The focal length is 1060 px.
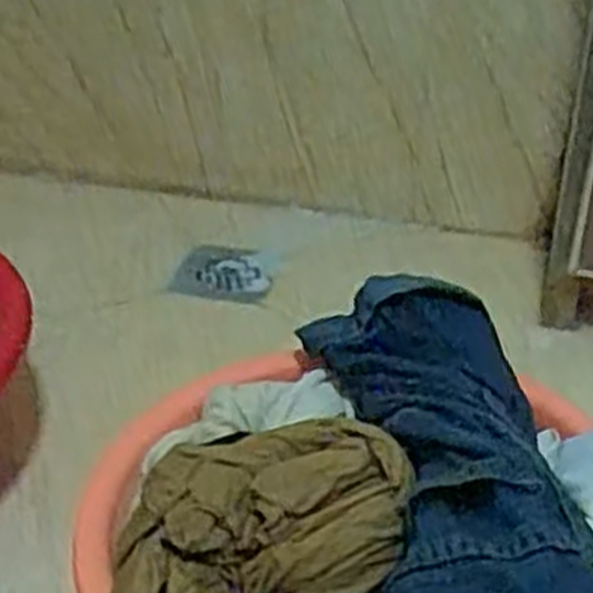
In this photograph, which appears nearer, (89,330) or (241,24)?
(89,330)

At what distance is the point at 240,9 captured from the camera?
1140 mm

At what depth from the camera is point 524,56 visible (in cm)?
108.9

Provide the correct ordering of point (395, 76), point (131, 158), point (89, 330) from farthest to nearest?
point (131, 158) > point (395, 76) > point (89, 330)

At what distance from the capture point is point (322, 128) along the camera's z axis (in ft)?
3.914

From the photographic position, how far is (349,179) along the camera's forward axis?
119.2 cm

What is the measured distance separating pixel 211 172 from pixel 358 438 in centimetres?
71.9

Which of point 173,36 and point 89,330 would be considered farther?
point 173,36

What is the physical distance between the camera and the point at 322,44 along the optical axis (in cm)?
115.4

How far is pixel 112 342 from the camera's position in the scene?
101.1cm

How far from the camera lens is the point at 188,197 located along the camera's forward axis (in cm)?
121.8

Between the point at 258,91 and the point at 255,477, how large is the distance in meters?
0.719

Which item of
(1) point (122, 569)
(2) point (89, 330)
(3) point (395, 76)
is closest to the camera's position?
(1) point (122, 569)

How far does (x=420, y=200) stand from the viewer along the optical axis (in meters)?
1.173

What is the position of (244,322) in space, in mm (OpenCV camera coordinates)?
(-48, 26, 1027)

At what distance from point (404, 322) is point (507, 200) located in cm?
46.8

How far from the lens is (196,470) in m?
0.554

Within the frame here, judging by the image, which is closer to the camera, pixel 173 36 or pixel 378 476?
pixel 378 476

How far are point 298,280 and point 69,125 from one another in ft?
1.171

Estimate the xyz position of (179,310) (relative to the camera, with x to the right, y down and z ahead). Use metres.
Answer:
(-0.109, 0.015, 1.031)

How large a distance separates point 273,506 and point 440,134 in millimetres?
695

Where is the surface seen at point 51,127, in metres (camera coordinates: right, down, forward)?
(-0.274, -0.189, 1.286)

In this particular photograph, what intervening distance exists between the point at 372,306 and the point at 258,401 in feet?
0.328
